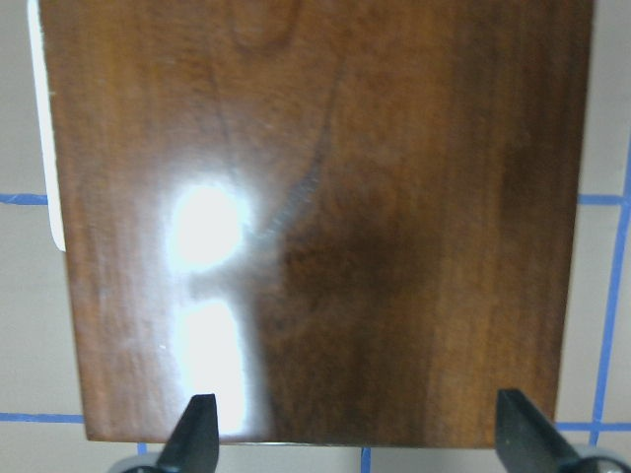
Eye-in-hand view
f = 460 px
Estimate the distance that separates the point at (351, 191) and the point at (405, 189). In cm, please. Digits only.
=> 2.7
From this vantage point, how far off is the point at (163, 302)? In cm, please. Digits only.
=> 23.8
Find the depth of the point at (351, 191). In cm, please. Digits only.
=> 22.6
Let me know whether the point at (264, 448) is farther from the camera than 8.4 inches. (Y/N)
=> Y
